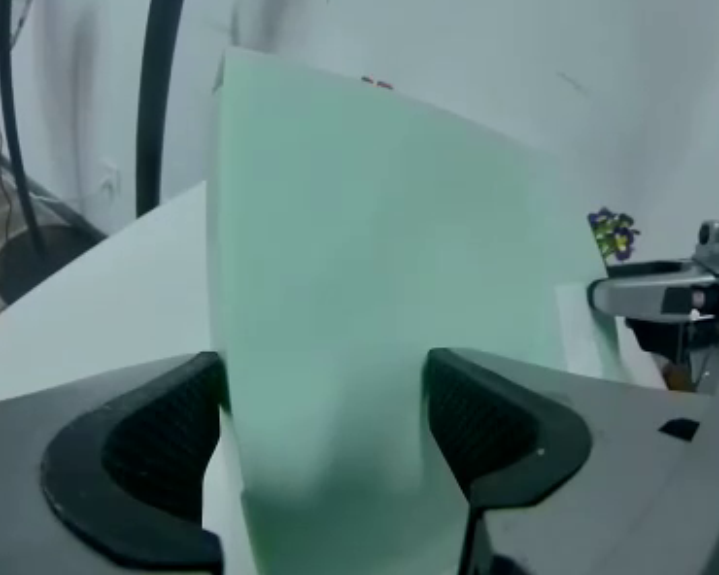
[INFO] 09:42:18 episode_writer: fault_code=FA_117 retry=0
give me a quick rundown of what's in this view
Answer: A large pale green sheet or folder stands in the middle of the view, between two gripper jaws with black ridged pads. Part of another grey and black mechanical arm shows on the right, near some purple and yellow flowers. Behind it all are a pale wall and, on the left, dark curved poles or cables.
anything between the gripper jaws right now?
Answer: A pale green sheet or folder
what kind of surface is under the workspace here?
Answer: A plain white surface, likely a tabletop
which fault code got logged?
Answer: The logged fault code is FA_117.
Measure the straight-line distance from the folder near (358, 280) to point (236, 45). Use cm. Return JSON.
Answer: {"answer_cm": 63.5}
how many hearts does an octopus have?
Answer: An octopus has three hearts.
